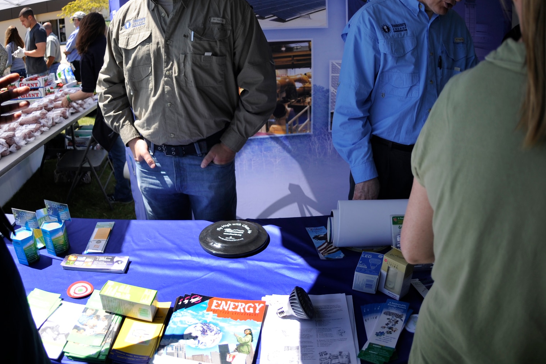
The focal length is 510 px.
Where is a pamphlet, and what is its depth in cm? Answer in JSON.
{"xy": [97, 349], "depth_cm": 137.5}
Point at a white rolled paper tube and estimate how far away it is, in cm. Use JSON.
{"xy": [364, 222], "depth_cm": 176.2}
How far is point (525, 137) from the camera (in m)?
0.929
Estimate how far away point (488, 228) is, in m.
0.974
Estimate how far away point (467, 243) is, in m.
0.998
